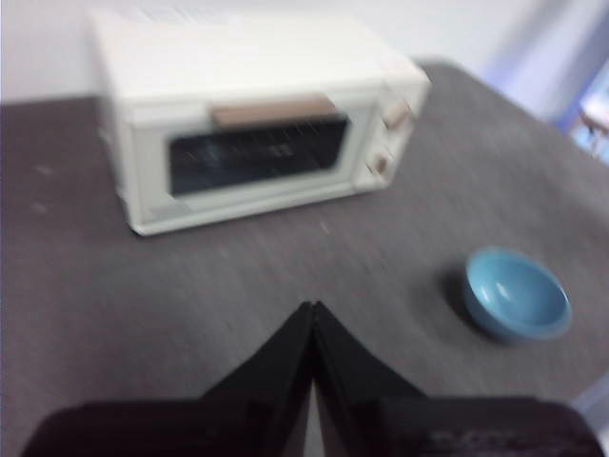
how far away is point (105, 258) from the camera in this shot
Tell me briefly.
Looks like 49.7 cm.
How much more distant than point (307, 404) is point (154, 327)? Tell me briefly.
Roughly 33.7 cm farther from the camera.
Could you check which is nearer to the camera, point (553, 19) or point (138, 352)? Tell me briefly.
Pretty sure it's point (138, 352).
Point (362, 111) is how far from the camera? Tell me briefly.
Estimated at 52.8 cm.
